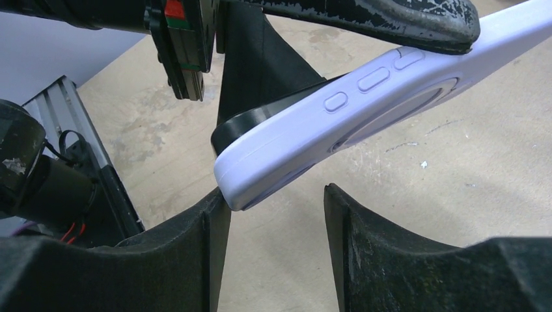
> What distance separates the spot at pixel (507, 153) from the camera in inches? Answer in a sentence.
The camera is 9 in from the spot at pixel (507, 153).
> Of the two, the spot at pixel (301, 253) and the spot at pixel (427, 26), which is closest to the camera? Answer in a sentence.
It's the spot at pixel (427, 26).
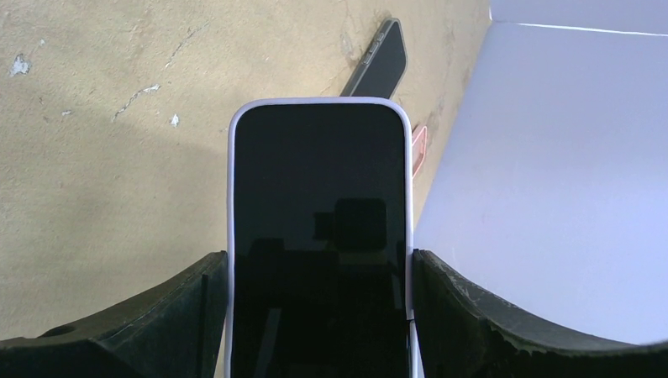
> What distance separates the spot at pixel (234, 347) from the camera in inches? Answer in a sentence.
The camera is 5 in from the spot at pixel (234, 347).
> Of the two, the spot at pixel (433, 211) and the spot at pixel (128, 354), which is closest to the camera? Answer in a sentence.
It's the spot at pixel (128, 354).
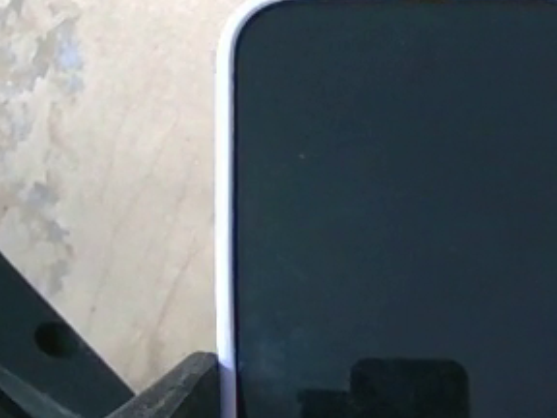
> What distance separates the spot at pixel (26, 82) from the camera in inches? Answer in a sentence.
The camera is 18 in from the spot at pixel (26, 82).
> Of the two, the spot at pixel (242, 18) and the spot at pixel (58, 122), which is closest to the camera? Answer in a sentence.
It's the spot at pixel (242, 18).
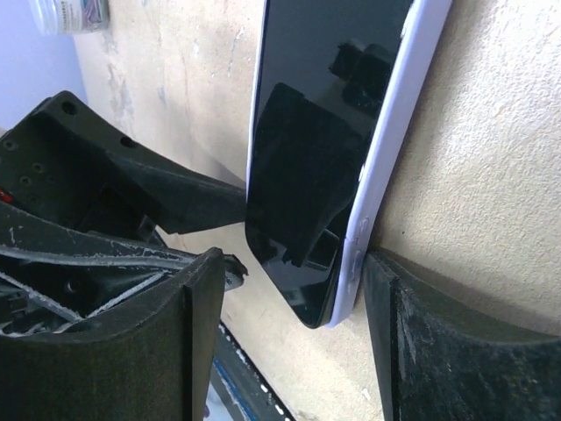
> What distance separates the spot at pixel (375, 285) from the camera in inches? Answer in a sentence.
The camera is 5 in from the spot at pixel (375, 285).
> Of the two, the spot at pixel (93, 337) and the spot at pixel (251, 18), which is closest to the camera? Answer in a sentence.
It's the spot at pixel (93, 337).
